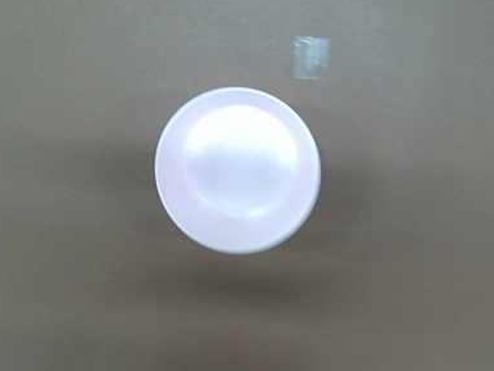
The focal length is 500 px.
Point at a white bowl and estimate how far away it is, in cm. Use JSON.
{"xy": [236, 157], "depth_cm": 39.7}
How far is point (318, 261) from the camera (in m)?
0.428
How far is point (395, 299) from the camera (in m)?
0.439
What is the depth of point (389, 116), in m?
0.387
